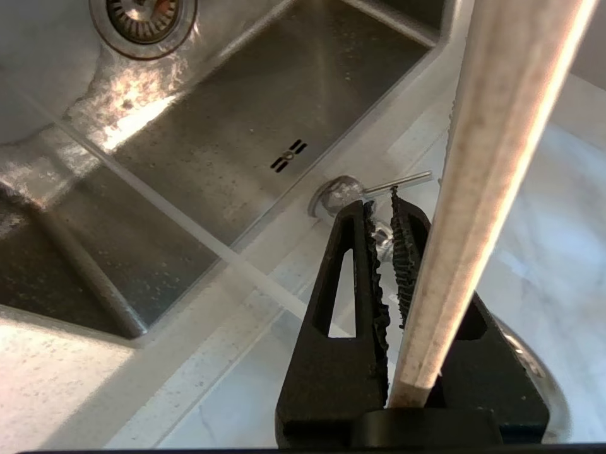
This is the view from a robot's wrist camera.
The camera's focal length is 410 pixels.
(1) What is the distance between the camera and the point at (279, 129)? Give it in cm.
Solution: Around 49.3 centimeters.
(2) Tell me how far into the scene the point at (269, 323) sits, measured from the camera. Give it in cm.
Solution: 50.1 centimeters or so.
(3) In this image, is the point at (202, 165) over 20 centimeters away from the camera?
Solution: yes
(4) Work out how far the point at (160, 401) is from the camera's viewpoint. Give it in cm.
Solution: It's about 47.7 centimeters away.
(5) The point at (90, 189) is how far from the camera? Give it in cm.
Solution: 48.9 centimeters, roughly.
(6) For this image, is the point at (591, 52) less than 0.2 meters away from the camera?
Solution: no
